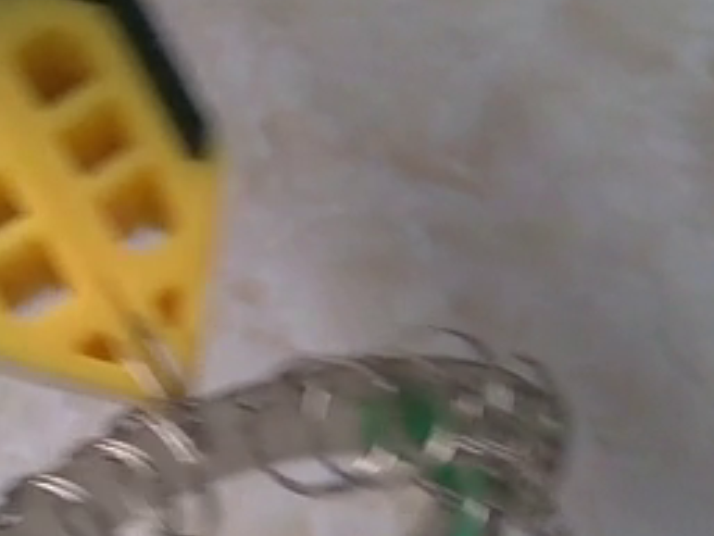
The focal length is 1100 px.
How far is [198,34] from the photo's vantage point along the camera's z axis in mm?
543

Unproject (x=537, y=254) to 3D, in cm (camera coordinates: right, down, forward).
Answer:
(6.8, -0.5, 44.8)

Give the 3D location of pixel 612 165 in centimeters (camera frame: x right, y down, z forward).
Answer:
(10.2, -4.1, 47.8)

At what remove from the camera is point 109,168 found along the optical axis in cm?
15.4

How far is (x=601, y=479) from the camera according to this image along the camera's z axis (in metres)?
0.385

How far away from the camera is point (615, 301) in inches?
17.04

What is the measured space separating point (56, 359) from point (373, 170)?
0.336 meters

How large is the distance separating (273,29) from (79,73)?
397mm

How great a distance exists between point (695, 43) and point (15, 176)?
1.417 ft

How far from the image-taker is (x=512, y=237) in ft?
1.490

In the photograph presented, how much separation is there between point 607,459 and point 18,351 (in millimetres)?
279

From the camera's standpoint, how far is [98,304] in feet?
0.505

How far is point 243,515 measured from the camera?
37.6 centimetres

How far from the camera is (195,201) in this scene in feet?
0.520

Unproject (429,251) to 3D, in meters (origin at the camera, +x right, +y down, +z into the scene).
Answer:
(0.027, -0.006, 0.451)

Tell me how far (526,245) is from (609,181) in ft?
0.158

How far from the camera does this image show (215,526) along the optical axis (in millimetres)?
372
